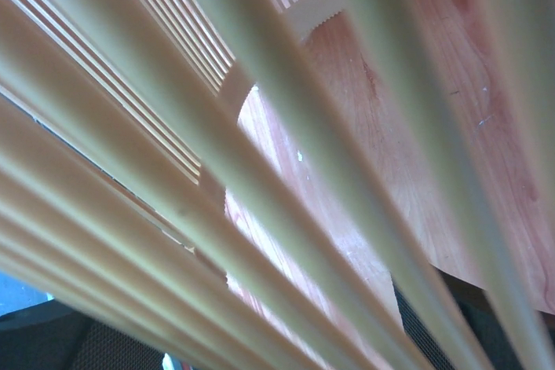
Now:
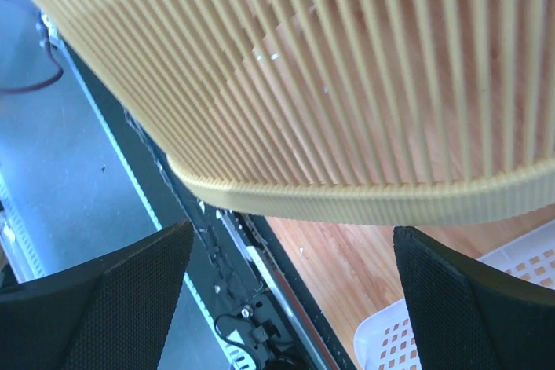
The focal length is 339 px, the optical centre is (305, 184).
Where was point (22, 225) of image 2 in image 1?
out of view
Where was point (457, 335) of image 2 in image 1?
on the gripper
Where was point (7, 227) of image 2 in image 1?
out of view
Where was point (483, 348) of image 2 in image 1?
on the gripper
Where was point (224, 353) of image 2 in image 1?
out of view
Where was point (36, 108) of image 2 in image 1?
out of view
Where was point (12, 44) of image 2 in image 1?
out of view
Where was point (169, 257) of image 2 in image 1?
on the gripper
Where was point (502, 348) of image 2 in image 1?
on the gripper
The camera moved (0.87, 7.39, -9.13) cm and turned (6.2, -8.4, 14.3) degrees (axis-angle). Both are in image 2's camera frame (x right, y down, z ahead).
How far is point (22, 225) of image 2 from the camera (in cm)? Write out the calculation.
Match in image 1: out of view, so can't triangulate
Depth by eye ≈ 64.8 cm
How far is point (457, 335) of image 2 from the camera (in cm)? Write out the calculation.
Match in image 1: it moves with the camera, so can't triangulate
Depth by eye ≈ 8.7 cm
